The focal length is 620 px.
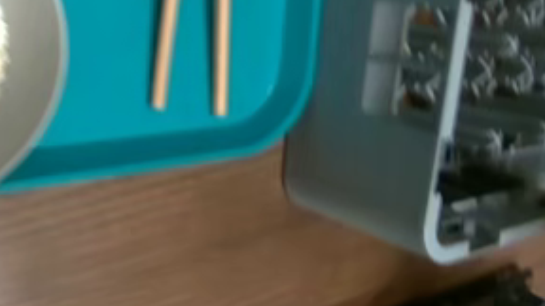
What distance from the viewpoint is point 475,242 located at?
0.37 metres

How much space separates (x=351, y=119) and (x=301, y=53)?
4.7 centimetres

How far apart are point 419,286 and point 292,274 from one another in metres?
0.15

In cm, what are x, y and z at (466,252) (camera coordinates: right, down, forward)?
(10.4, 5.3, 35.8)

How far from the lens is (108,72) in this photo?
0.29 m

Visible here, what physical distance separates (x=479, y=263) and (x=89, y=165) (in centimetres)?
40.6

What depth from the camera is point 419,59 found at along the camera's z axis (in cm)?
31.8

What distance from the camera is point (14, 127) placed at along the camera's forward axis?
23.5 centimetres

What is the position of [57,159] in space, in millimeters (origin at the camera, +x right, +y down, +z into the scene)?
(-101, 3, 282)

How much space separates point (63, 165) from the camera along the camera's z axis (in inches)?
11.05

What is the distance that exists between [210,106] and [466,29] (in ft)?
0.44

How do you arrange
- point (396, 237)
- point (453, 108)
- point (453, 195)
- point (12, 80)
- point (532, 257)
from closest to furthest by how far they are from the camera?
point (12, 80)
point (453, 108)
point (396, 237)
point (453, 195)
point (532, 257)

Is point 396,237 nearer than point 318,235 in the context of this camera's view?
Yes

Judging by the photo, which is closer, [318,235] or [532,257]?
[318,235]

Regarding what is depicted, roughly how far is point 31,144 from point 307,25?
18.2 cm

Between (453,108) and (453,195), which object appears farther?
(453,195)

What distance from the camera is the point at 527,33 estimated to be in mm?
482

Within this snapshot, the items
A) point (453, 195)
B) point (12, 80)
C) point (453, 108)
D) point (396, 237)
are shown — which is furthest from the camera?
point (453, 195)

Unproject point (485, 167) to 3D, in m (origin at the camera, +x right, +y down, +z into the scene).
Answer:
(0.158, 0.009, 0.488)

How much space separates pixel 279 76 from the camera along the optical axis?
1.194 ft

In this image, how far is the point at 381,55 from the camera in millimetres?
331

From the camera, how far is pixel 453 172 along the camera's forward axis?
47.0cm

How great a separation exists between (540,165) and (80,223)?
369 mm
